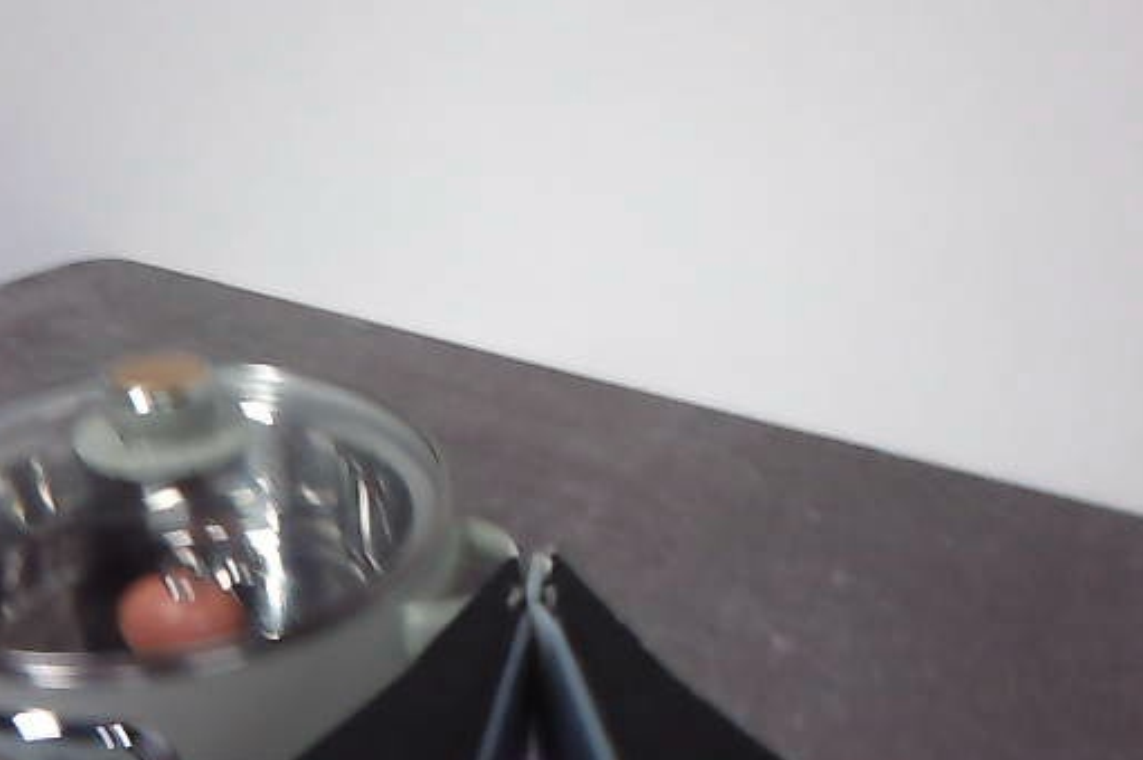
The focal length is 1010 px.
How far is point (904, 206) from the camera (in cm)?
71.8
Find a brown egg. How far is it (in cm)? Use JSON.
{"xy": [171, 613], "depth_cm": 44.4}
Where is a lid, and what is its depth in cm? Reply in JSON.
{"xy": [280, 530], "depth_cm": 52.2}
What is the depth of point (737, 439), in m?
0.799
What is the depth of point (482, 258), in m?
0.890
